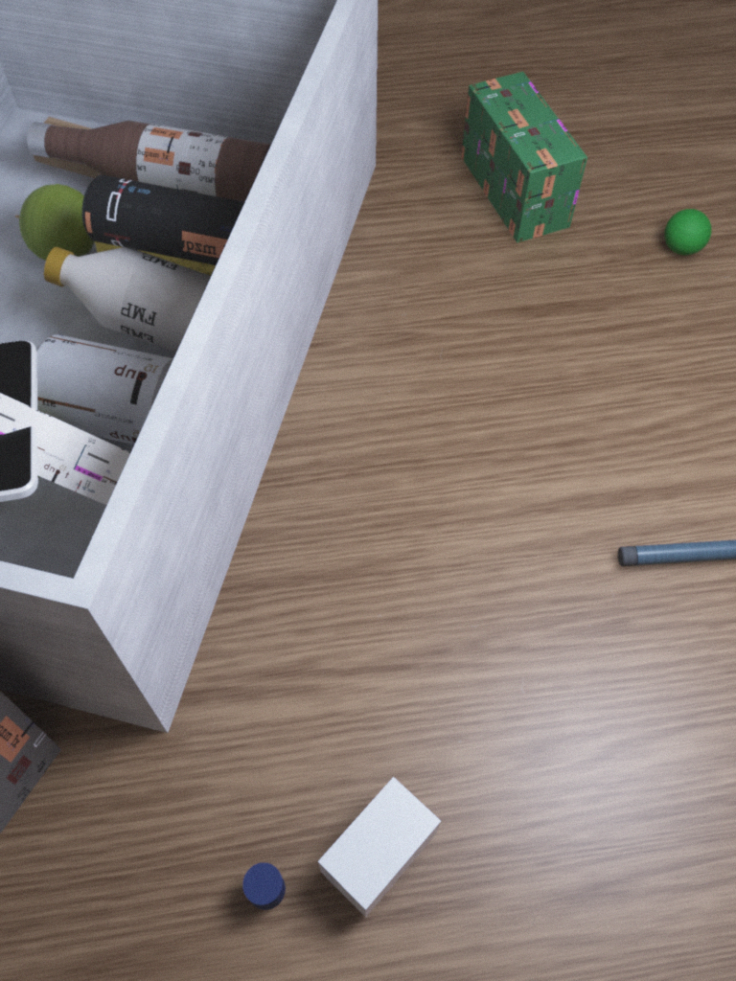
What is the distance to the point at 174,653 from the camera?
0.632m

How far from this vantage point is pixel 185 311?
0.749 metres

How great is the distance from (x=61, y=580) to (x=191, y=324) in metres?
0.176

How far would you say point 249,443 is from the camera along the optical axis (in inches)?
27.71

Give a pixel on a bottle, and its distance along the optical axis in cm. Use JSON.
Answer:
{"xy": [157, 155], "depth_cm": 84.2}

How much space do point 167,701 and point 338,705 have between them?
0.120 m

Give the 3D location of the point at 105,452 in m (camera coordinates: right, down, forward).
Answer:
(-0.166, -0.024, 0.592)

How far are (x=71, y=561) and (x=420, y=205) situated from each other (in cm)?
48.2

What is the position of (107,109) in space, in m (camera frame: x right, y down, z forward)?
(-0.267, -0.391, 0.960)

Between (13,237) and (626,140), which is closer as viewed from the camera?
(13,237)

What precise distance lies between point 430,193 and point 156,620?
551 mm

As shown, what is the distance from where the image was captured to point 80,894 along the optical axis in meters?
0.604

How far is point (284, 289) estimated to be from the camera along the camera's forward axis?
70.5 cm

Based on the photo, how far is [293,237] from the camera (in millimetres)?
699

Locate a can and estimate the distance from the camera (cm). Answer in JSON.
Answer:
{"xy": [158, 218], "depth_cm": 73.0}

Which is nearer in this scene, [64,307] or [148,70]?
[64,307]

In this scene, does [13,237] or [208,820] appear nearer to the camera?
[208,820]

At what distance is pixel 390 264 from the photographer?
0.883 m

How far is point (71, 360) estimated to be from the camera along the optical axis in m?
0.727
